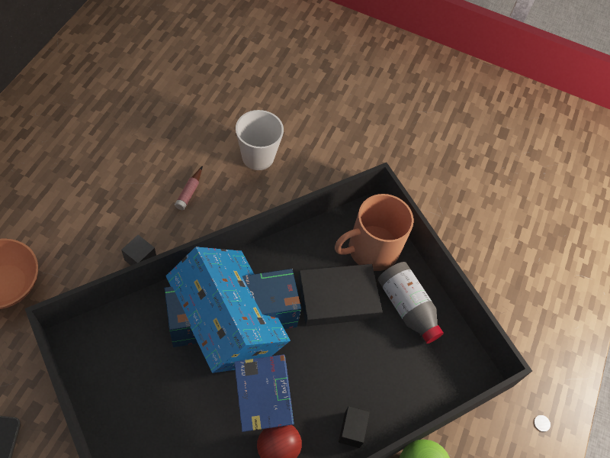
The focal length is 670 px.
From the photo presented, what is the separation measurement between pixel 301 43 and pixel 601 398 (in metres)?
1.140

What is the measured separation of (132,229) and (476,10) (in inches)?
30.00

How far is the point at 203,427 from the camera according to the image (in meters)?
0.948

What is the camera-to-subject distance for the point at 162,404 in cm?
95.9

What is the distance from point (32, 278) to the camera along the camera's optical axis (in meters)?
1.020

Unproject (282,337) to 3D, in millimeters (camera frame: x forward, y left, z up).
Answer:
(963, 32, -154)

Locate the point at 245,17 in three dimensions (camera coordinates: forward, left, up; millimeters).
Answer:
(1362, 120, 428)

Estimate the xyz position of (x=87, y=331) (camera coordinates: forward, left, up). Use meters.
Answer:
(1.002, 0.324, -0.153)

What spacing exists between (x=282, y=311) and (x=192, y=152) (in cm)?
37.2

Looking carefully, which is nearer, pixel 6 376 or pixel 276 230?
pixel 6 376

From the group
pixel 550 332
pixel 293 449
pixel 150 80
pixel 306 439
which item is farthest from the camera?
pixel 150 80

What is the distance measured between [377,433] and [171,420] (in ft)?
0.964

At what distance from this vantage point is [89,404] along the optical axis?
3.114 ft

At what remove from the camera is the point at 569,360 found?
3.462 feet

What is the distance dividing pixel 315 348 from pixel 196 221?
291 millimetres

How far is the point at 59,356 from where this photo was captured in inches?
38.56

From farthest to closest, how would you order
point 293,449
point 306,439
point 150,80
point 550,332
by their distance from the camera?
1. point 150,80
2. point 550,332
3. point 306,439
4. point 293,449

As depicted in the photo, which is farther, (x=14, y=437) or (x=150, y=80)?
(x=150, y=80)

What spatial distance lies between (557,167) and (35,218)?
923 millimetres

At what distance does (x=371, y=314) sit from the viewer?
1033mm

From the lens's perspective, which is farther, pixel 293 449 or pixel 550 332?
pixel 550 332

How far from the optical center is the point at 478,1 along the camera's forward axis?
7.774 ft

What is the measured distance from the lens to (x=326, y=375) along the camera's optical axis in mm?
1003
